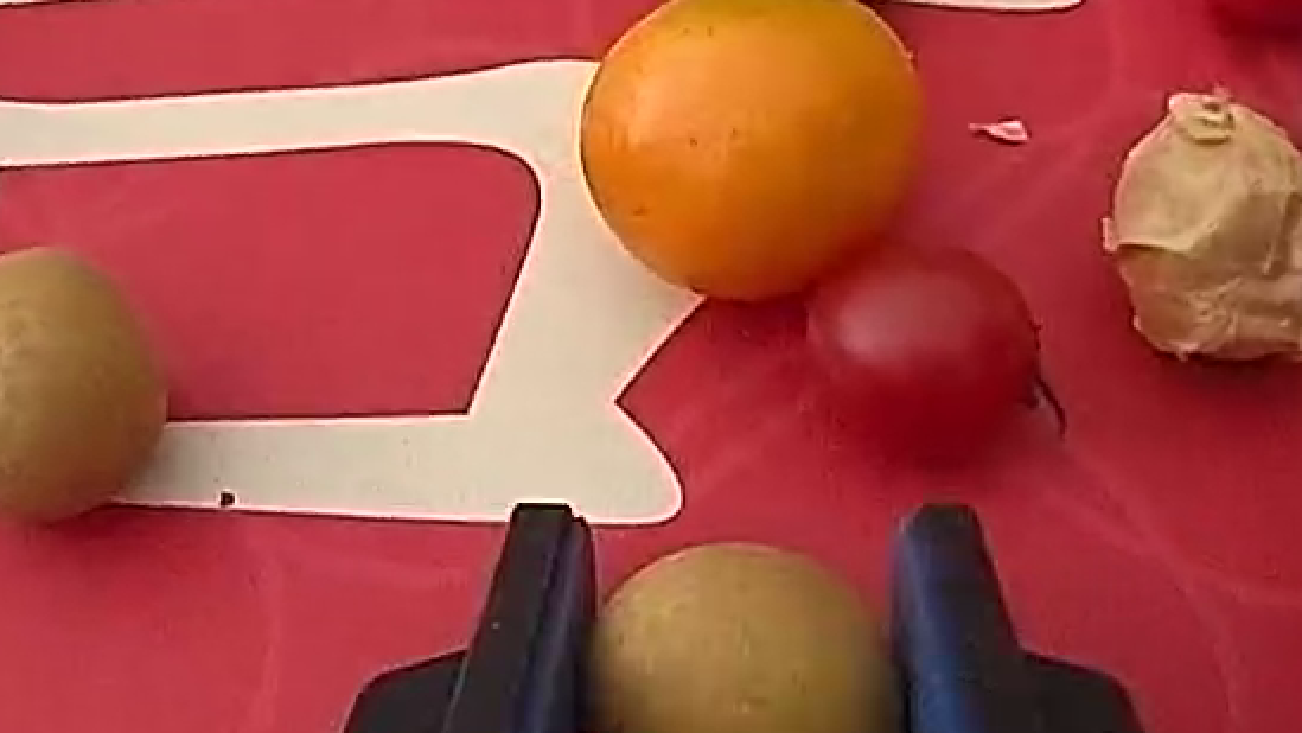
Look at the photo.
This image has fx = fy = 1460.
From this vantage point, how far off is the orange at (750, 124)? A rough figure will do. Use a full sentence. The z-distance from the camera to the orange at (750, 124) is 14 cm.
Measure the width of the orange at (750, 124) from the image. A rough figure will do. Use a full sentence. The real width of the orange at (750, 124) is roughly 4 cm.
